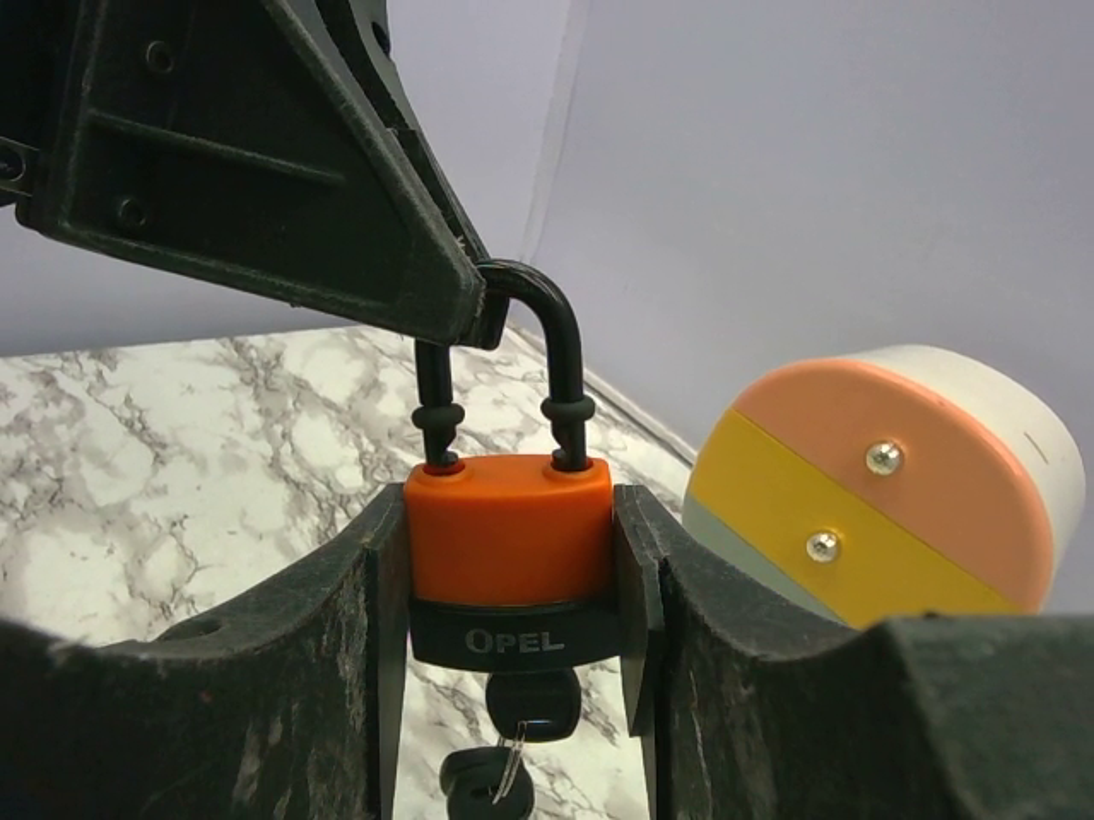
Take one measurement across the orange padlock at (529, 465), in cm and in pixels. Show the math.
Actual size ~ 3.9 cm
Edges: (415, 469), (605, 464)
Size in pixels = sqrt((605 - 415)**2 + (469 - 464)**2) = 190 px
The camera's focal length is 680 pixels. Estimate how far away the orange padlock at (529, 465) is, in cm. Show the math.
Depth = focal length * actual size / size in pixels = 680 * 3.9 / 190 = 14.0 cm
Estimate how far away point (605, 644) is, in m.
0.14
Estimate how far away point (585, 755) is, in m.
0.42
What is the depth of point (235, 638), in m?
0.07
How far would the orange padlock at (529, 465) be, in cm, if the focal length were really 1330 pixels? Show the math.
Depth = focal length * actual size / size in pixels = 1330 * 3.9 / 190 = 27.3 cm
